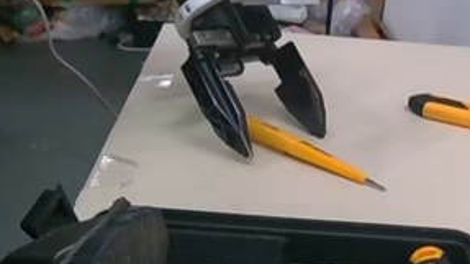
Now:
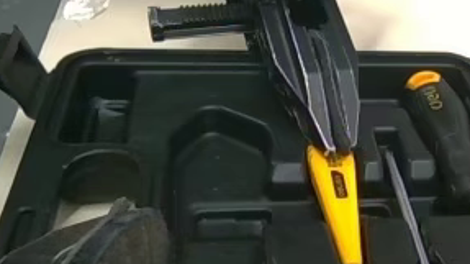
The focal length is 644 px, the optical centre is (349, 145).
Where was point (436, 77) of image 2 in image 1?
[438, 254]
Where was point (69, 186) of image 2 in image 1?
out of view
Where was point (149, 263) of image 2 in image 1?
on the gripper
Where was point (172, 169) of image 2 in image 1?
out of view
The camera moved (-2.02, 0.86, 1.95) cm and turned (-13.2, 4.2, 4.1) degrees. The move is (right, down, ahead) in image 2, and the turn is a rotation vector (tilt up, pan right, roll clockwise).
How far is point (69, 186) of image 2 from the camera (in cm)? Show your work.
Same point in image 1: out of view, so can't triangulate
Depth by eye ≈ 23.0 cm
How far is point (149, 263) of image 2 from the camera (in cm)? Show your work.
Same point in image 1: it moves with the camera, so can't triangulate
Depth by eye ≈ 9.2 cm
